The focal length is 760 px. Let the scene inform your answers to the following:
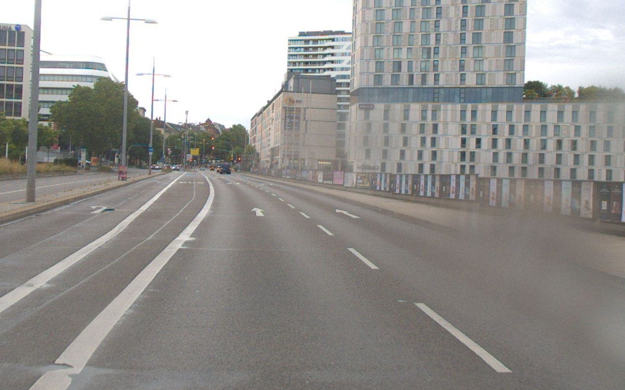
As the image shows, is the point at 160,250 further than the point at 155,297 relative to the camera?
Yes

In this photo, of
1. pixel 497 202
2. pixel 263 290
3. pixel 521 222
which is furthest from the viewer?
pixel 497 202

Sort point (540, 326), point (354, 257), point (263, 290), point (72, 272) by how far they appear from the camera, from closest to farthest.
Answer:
point (540, 326) → point (263, 290) → point (72, 272) → point (354, 257)

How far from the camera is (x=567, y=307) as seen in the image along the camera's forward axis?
31.0 ft

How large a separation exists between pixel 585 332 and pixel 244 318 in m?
3.46

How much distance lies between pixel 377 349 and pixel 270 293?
3.01 metres

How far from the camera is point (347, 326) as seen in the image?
7849 millimetres

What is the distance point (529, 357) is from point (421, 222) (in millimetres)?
16289

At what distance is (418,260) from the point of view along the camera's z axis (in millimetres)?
13683

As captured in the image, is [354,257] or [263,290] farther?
[354,257]

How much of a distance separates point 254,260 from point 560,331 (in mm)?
6379

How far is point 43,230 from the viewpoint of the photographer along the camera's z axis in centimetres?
1827

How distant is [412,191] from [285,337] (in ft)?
91.3

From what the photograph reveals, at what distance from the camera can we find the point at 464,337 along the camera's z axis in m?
7.48

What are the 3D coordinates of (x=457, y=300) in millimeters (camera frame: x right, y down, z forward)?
(1787, 1241, 9616)

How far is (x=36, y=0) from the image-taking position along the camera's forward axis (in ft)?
83.8

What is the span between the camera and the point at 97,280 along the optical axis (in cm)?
1055

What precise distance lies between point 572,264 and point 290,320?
23.0 feet

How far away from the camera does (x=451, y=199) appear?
29.3 metres

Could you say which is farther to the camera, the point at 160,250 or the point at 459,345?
the point at 160,250

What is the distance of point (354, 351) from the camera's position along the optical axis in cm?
675

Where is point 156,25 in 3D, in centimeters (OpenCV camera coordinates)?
(-1252, -1301, 6039)

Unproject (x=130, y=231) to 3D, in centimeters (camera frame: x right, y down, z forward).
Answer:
(-447, 86, 1855)
